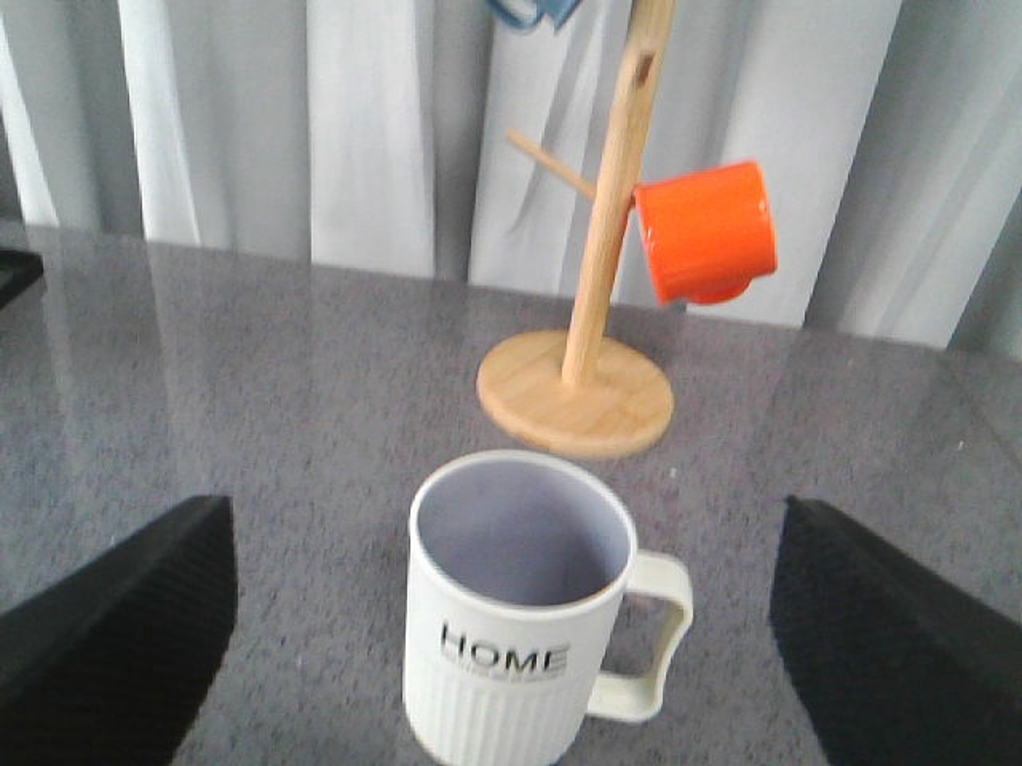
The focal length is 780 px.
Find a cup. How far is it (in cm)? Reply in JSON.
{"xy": [527, 557], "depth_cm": 34.3}
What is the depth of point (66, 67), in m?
0.605
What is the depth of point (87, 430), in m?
0.450
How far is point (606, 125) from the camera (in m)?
0.574
